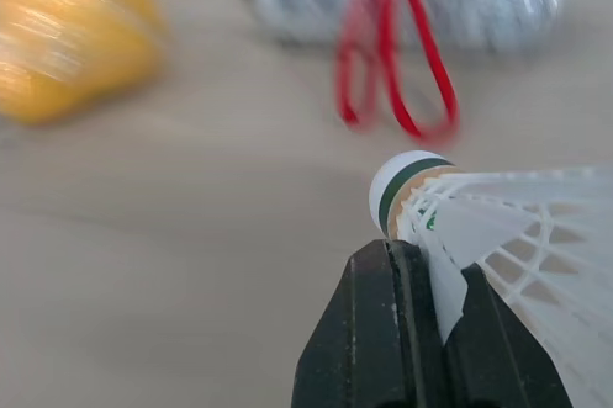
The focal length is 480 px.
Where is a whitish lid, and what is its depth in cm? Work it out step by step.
Location: (406, 165)
Edges: (371, 214), (429, 152)
Apparent size = sqrt((429 - 371)^2 + (214 - 152)^2) = 85 px
Physical size ≈ 2.1 cm
Distance = focal length * physical size / apparent size = 480 * 2.1 / 85 = 11.9 cm
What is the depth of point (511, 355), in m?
0.062
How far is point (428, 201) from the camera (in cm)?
9.6
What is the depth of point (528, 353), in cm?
6.3
